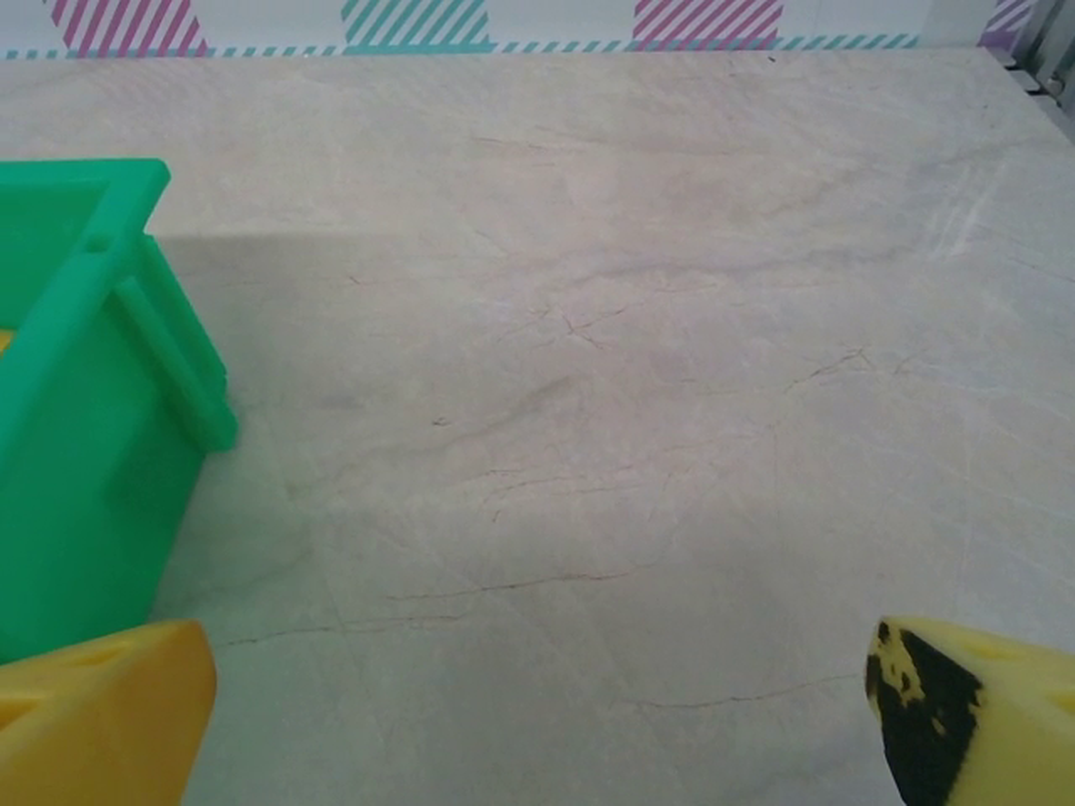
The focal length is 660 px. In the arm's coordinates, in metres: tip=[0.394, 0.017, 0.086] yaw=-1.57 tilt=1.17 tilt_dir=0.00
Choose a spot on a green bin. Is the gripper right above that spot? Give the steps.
Green bin: pixel (83, 422)
Going straight down, the gripper lands at: (537, 770)
Offset right in the image ≈ -0.096 m
Offset up in the image ≈ 0.053 m
Image right, in the arm's axes = (cos(yaw), sin(yaw)) = (cos(-1.57), sin(-1.57)) = (0.001, -1.000)
Image up, in the arm's axes = (-sin(yaw), cos(yaw)) = (1.000, 0.001)
Move = offset right × image right + offset up × image up = -0.096 × (0.001, -1.000) + 0.053 × (1.000, 0.001) = (0.053, 0.096) m
New position = tip + move = (0.394, 0.017) + (0.053, 0.096) = (0.447, 0.113) m
Distance to move = √(0.053² + 0.096²) = 0.110 m
Lined up (within 0.02 m)? 0.110 ≥ 0.02, so no
